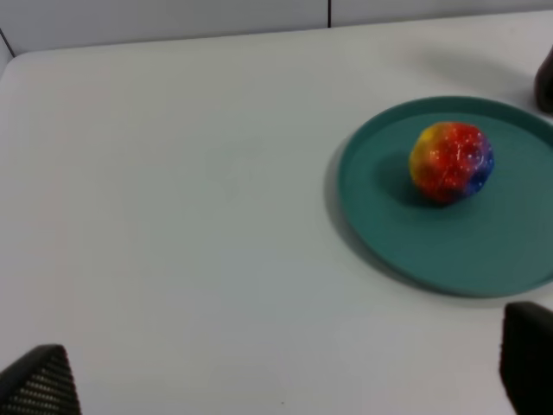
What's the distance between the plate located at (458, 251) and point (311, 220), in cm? 13.0 cm
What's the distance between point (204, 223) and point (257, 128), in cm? 13.8 cm
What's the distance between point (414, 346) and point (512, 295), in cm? 9.1 cm
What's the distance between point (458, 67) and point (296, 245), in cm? 31.6 cm
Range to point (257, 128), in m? 0.574 m
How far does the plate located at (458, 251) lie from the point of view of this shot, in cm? 45.0 cm
